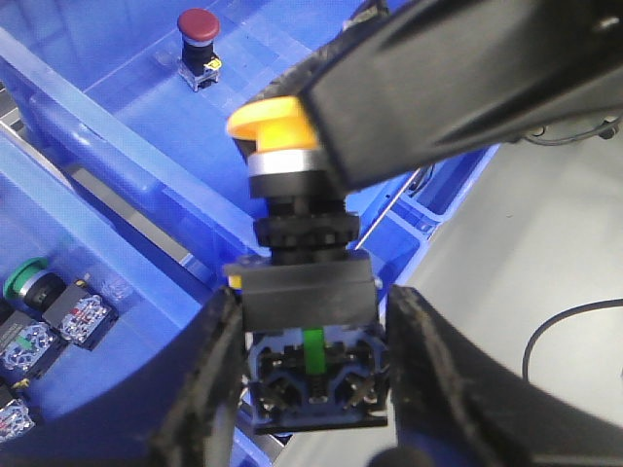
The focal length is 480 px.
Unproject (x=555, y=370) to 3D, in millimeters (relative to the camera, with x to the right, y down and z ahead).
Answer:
(608, 396, 1204)

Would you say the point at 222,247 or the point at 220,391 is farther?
the point at 222,247

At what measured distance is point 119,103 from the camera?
48.3cm

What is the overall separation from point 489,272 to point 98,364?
115.1cm

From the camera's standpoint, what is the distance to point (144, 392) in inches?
2.91

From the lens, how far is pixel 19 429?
0.32 m

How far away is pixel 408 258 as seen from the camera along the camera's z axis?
932 millimetres

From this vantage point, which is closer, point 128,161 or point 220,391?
point 220,391

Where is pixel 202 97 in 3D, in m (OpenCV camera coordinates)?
(-0.116, -0.121, 0.508)

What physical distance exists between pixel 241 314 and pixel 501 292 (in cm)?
130.1

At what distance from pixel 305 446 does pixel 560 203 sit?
1022 mm

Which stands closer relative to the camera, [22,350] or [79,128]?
[79,128]

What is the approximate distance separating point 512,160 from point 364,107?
1.59m

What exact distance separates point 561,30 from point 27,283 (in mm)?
383

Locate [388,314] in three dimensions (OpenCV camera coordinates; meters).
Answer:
(0.019, 0.026, 0.119)

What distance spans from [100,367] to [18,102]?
8.02 inches

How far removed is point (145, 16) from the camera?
0.49 m

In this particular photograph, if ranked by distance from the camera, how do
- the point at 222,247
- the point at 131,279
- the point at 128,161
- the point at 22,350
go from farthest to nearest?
the point at 22,350
the point at 222,247
the point at 128,161
the point at 131,279

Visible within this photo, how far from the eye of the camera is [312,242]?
0.389 feet

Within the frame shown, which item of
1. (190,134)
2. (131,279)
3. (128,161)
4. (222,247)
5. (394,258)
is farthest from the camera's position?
(394,258)

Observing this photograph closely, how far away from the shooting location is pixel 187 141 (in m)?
0.48

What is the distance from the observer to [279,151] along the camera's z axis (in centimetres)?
11.6

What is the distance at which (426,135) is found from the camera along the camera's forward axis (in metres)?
0.09
